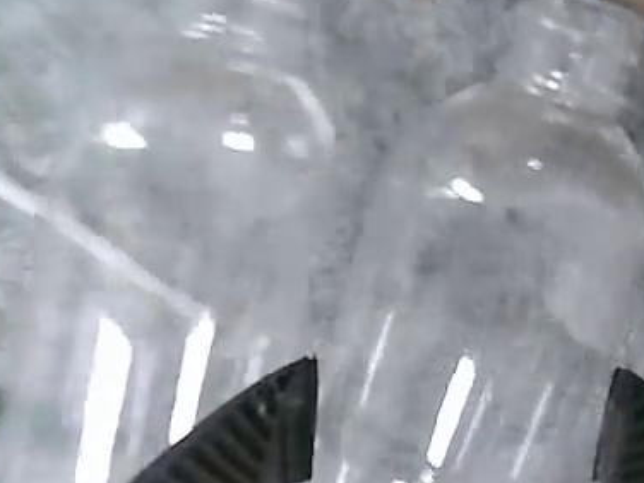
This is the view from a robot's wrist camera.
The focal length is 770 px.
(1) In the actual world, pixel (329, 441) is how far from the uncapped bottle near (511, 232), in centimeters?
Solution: 5.5 centimetres
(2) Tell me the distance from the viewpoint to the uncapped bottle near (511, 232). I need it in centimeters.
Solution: 14.1 centimetres
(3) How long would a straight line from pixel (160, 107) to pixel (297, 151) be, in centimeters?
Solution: 2.6 centimetres
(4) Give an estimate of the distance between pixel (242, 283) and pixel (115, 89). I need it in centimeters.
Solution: 4.1 centimetres
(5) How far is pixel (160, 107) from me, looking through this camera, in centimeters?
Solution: 14.4 centimetres
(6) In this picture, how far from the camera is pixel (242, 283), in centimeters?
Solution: 14.9 centimetres
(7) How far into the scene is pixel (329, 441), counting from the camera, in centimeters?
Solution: 15.3 centimetres
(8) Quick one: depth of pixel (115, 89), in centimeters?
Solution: 14.4 centimetres
